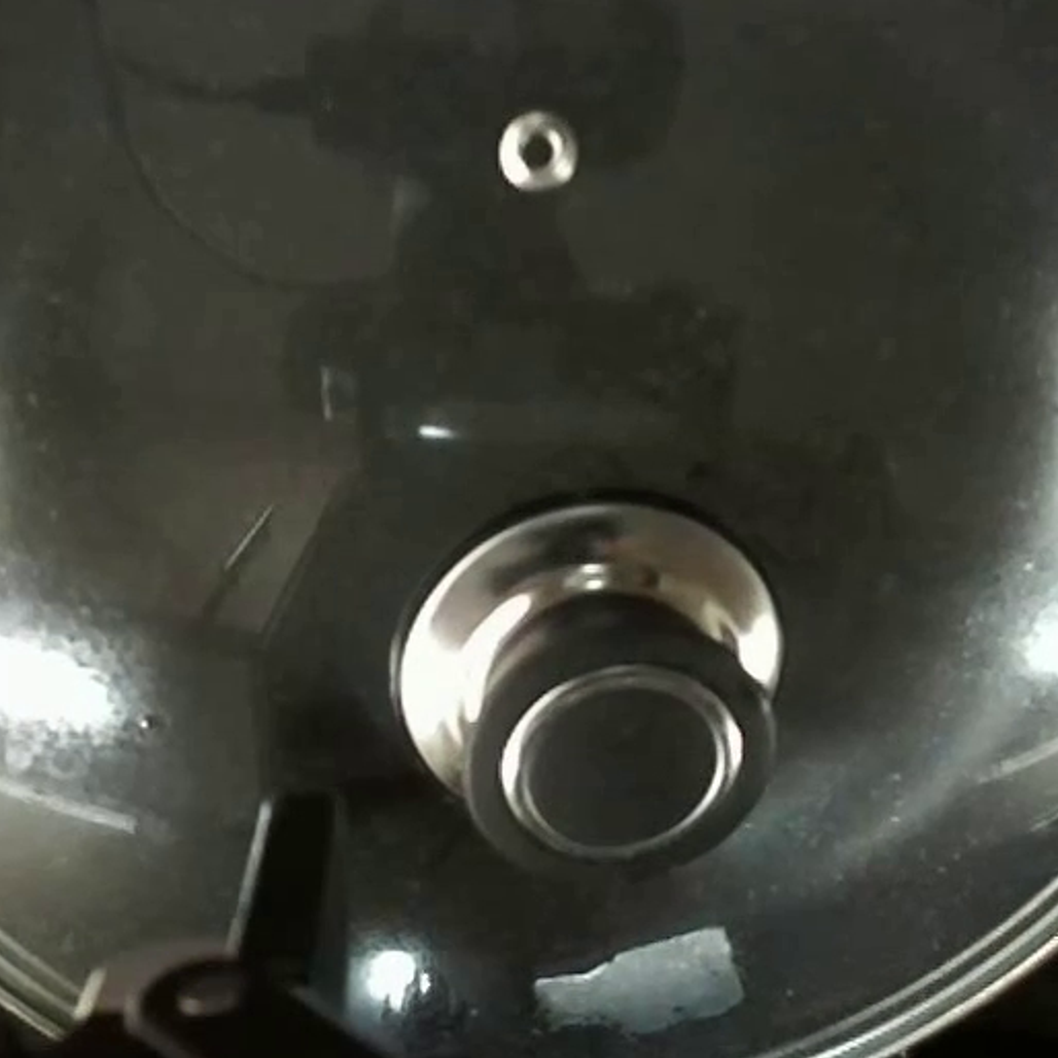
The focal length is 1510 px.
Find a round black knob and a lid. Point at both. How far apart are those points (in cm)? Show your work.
Round black knob: pixel (620, 737), depth ≈ 21.2 cm
Lid: pixel (464, 490), depth ≈ 23.1 cm
Offset across the image ≈ 4.4 cm
Depth offset = 23.1 − 21.2 = 1.9 cm
Total distance = √(offset across the image² + depth offset²) = √(4.4² + 1.9²) = 4.8 cm
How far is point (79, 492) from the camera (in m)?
0.233
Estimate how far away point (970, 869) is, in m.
0.314
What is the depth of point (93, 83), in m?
0.203
